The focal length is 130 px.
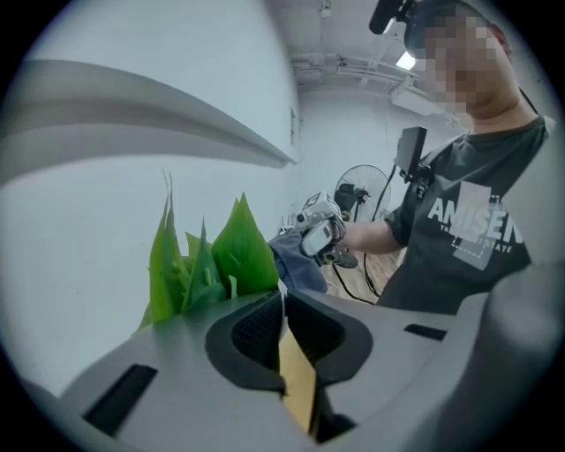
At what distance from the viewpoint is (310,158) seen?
90.29 inches

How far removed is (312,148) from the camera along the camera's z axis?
2.23m

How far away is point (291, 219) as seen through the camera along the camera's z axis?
227.8cm

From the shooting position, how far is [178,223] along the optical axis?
0.45 metres

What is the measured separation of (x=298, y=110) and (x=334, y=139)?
0.81 meters

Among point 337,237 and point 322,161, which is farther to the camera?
point 322,161

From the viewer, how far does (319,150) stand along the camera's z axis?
2199 millimetres

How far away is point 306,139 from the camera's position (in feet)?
7.22

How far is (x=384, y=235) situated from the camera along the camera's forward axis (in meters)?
0.32

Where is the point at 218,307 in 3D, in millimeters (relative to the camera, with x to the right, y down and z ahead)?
(-40, 51, 70)

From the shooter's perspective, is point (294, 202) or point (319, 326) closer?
point (319, 326)

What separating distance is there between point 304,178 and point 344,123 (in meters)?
1.29

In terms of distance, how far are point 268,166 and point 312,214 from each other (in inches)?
49.62

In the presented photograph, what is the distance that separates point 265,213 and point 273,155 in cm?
69.8

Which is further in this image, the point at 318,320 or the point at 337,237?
the point at 337,237

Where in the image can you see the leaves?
(212, 257)

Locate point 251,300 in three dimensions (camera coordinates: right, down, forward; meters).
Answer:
(-0.022, 0.051, 0.082)

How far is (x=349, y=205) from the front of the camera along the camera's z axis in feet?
6.70
